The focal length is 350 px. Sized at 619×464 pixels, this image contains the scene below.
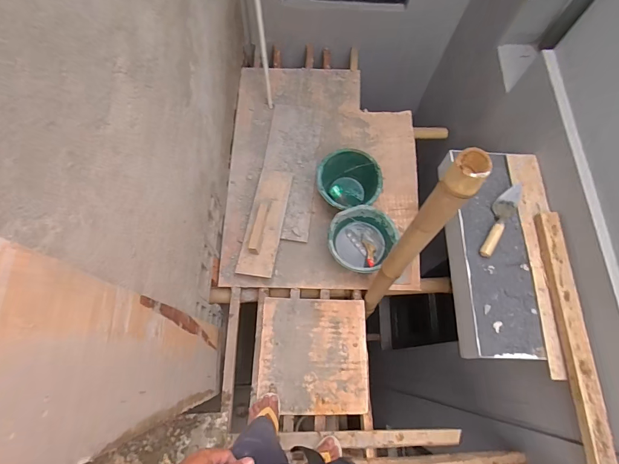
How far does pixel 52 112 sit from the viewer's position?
42.9 cm

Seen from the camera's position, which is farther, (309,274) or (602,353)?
(309,274)

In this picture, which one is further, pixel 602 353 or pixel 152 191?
pixel 602 353

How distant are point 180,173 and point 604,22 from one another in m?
1.262

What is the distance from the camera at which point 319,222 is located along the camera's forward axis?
1559mm

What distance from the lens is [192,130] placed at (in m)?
1.006

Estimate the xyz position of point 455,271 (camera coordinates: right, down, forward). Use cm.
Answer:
(48.9, 13.3, 117.5)

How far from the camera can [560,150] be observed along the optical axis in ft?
3.741

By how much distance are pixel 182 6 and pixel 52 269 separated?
2.574 ft

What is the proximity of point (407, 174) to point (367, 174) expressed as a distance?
26.9cm

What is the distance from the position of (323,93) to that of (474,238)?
114.5 cm

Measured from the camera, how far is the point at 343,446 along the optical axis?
1226mm

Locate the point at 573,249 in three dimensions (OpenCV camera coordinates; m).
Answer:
(0.826, 0.056, 1.096)

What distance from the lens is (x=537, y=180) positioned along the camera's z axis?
116.6 centimetres

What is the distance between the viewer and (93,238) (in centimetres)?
52.2

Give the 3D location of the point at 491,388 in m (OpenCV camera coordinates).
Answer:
(0.762, 0.653, 1.467)

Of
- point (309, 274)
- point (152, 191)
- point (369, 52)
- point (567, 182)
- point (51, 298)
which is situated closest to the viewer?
point (51, 298)

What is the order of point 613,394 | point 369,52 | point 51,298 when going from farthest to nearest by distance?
point 369,52, point 613,394, point 51,298

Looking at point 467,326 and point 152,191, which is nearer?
point 152,191

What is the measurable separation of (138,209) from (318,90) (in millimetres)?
1418

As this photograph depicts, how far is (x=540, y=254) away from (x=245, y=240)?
104.6cm

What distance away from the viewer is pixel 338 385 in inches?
52.11

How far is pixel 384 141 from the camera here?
1.689m
